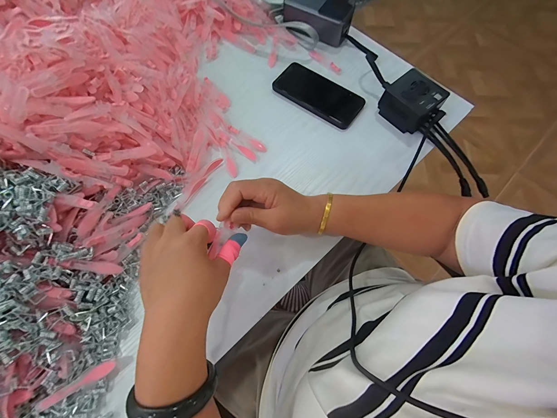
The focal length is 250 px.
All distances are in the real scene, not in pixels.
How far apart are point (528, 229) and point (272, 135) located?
34.3 cm

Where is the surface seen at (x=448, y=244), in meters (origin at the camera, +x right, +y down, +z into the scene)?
(0.220, 0.046, 0.328)

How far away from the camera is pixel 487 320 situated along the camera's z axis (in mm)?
209

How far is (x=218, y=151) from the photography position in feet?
1.383

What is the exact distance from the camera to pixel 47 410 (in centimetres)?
28.2

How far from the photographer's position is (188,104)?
1.426ft

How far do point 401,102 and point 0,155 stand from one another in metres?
0.551

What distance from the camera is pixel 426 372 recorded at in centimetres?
20.7

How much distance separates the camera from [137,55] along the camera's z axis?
0.451 m

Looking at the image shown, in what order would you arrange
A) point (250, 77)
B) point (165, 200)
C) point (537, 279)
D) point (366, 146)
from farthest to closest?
point (250, 77) > point (366, 146) > point (165, 200) > point (537, 279)

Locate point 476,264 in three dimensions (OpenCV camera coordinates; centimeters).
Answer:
(21.7, 6.1, 27.7)

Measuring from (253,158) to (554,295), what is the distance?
1.194 feet

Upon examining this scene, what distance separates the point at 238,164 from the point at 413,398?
0.351m

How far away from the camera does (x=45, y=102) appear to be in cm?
33.2

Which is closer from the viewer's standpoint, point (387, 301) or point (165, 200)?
point (387, 301)

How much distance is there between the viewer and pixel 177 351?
211 millimetres

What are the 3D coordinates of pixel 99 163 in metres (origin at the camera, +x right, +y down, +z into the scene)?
(-0.238, -0.060, 0.337)

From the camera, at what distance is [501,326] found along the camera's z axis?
19.9cm

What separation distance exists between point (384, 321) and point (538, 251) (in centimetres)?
15.0

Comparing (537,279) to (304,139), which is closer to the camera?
(537,279)

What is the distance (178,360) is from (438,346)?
22.2cm

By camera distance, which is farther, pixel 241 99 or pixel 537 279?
pixel 241 99

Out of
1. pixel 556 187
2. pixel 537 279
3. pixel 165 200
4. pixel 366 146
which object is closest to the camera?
pixel 537 279
